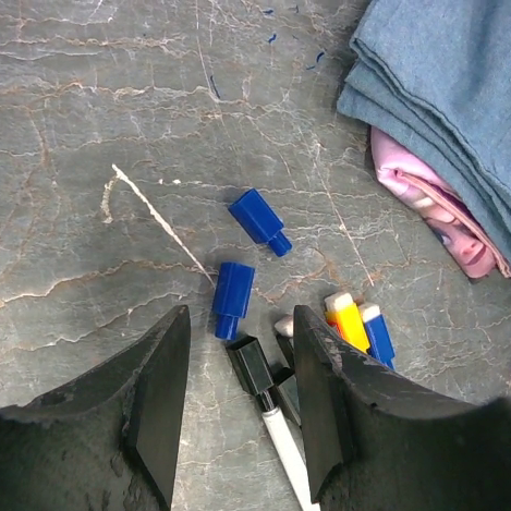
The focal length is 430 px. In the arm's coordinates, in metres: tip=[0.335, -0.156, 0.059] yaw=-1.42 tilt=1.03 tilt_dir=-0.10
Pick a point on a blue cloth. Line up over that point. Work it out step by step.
Blue cloth: at (474, 82)
Going straight down, the gripper lands at: (206, 313)
Offset right in the picture ≈ 0.128 m
Offset up in the picture ≈ 0.114 m
Picture right, in the arm's axes = (cos(yaw), sin(yaw)) = (cos(-1.42), sin(-1.42)) = (0.150, -0.989)
Picture up, in the arm's axes = (-sin(yaw), cos(yaw)) = (0.989, 0.150)
Move = offset right × picture right + offset up × picture up = 0.128 × (0.150, -0.989) + 0.114 × (0.989, 0.150) = (0.132, -0.109) m
New position = tip + move = (0.335, -0.156) + (0.132, -0.109) = (0.467, -0.265) m
Distance to move = √(0.132² + (-0.109)²) = 0.171 m
Lined up to begin with (within 0.02 m)? 0.171 ≥ 0.02, so no
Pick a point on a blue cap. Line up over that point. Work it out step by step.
Blue cap: at (252, 211)
Going straight down, the gripper lands at: (206, 313)
Offset right in the picture ≈ 0.018 m
Offset up in the picture ≈ 0.045 m
Picture right, in the arm's axes = (cos(yaw), sin(yaw)) = (cos(-1.42), sin(-1.42)) = (0.150, -0.989)
Picture up, in the arm's axes = (-sin(yaw), cos(yaw)) = (0.989, 0.150)
Move = offset right × picture right + offset up × picture up = 0.018 × (0.150, -0.989) + 0.045 × (0.989, 0.150) = (0.047, -0.011) m
New position = tip + move = (0.335, -0.156) + (0.047, -0.011) = (0.382, -0.167) m
Distance to move = √(0.047² + (-0.011)²) = 0.048 m
Lined up to begin with (within 0.02 m)? 0.048 ≥ 0.02, so no
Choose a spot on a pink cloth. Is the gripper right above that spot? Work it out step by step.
Pink cloth: at (404, 173)
Going straight down, the gripper lands at: (206, 313)
Offset right in the picture ≈ 0.103 m
Offset up in the picture ≈ 0.070 m
Picture right, in the arm's axes = (cos(yaw), sin(yaw)) = (cos(-1.42), sin(-1.42)) = (0.150, -0.989)
Picture up, in the arm's axes = (-sin(yaw), cos(yaw)) = (0.989, 0.150)
Move = offset right × picture right + offset up × picture up = 0.103 × (0.150, -0.989) + 0.070 × (0.989, 0.150) = (0.085, -0.091) m
New position = tip + move = (0.335, -0.156) + (0.085, -0.091) = (0.420, -0.247) m
Distance to move = √(0.085² + (-0.091)²) = 0.125 m
Lined up (within 0.02 m)? 0.125 ≥ 0.02, so no
